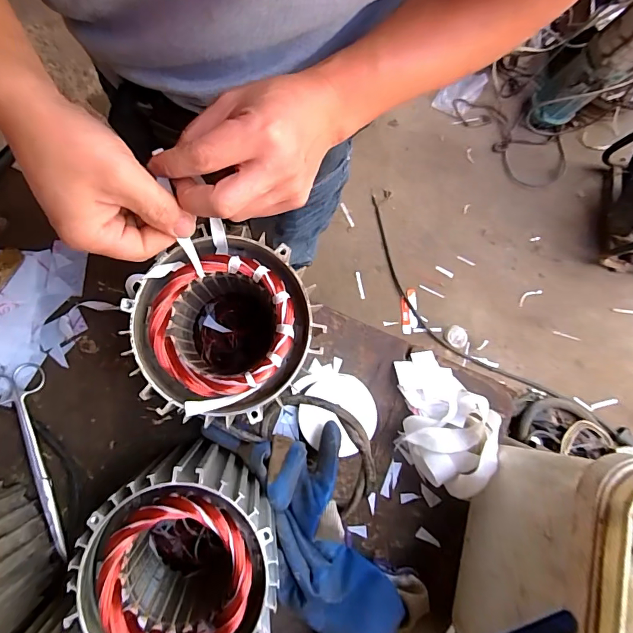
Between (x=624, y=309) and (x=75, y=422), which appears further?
(x=624, y=309)

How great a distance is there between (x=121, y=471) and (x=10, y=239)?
0.274 meters

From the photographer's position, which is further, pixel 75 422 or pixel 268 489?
pixel 75 422

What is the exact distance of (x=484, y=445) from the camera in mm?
418

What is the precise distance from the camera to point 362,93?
0.920 ft

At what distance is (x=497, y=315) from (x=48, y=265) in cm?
125.9

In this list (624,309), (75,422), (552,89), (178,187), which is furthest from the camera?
(624,309)

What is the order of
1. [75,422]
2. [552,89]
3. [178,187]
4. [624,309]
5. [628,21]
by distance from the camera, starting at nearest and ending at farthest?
1. [178,187]
2. [75,422]
3. [628,21]
4. [552,89]
5. [624,309]

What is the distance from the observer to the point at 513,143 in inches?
55.87

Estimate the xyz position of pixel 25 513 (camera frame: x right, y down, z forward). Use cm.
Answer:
(-27.4, 18.4, 39.1)

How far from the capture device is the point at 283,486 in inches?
14.82

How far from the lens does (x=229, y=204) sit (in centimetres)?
25.0

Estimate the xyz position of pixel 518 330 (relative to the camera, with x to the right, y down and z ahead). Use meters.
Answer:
(0.614, 0.034, 1.368)

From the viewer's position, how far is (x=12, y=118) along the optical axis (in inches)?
8.53

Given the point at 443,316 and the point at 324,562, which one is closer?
the point at 324,562

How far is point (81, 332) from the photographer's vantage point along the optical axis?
0.438 metres

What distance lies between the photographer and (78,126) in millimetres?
224

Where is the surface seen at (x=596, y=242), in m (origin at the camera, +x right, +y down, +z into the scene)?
(0.903, -0.247, 1.443)

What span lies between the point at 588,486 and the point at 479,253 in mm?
1203

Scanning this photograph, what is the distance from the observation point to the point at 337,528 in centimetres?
38.2

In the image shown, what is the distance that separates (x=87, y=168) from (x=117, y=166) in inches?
0.65

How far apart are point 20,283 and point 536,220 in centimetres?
146.3

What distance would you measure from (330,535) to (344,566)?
5.6 centimetres
